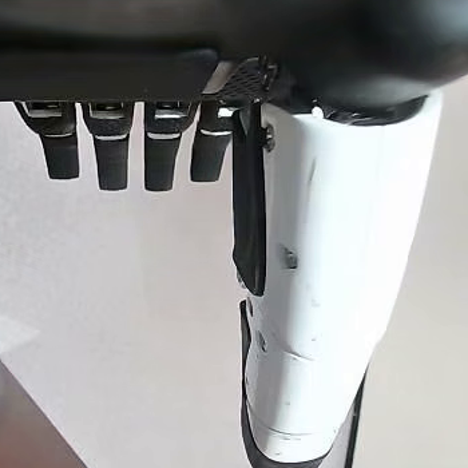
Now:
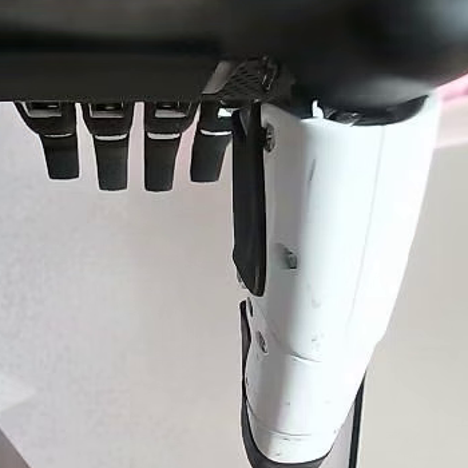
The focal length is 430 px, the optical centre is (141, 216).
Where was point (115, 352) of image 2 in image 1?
[118, 297]
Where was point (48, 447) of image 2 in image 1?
[55, 383]
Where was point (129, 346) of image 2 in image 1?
[131, 292]
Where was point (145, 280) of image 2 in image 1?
[147, 227]
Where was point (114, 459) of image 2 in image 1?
[119, 394]
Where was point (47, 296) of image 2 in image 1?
[47, 245]
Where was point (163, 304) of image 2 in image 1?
[166, 250]
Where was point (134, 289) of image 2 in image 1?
[136, 237]
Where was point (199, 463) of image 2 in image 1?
[203, 398]
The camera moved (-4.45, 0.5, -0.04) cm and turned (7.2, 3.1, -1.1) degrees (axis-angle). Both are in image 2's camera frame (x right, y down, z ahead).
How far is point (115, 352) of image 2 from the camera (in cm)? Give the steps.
Match in image 1: (118, 297)
Lens distortion: small
Without the rotation = (118, 297) rotated by (-7.2, -3.1, 1.1) degrees = (91, 354)
Parallax in x = 91 - 115 = -24 px
Pixels from centre = 91 - 141 = -50 px
Depth = (focal length * move right - pixels from centre * move ahead) / parallax = (430 * (-4.45) - (-50) * (-0.04)) / (-24) = (-1913.5 - 2) / (-24) = -1915.5 / (-24) = 79.8 cm
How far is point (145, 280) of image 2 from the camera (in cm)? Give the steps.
Match in image 1: (147, 227)
Lens distortion: small
Without the rotation = (147, 227) rotated by (-7.2, -3.1, 1.1) degrees = (123, 281)
Parallax in x = 123 - 145 = -22 px
Pixels from centre = 123 - 141 = -18 px
Depth = (focal length * move right - pixels from centre * move ahead) / parallax = (430 * (-4.45) - (-18) * (-0.04)) / (-22) = (-1913.5 - 0.72) / (-22) = -1914.22 / (-22) = 87.0 cm
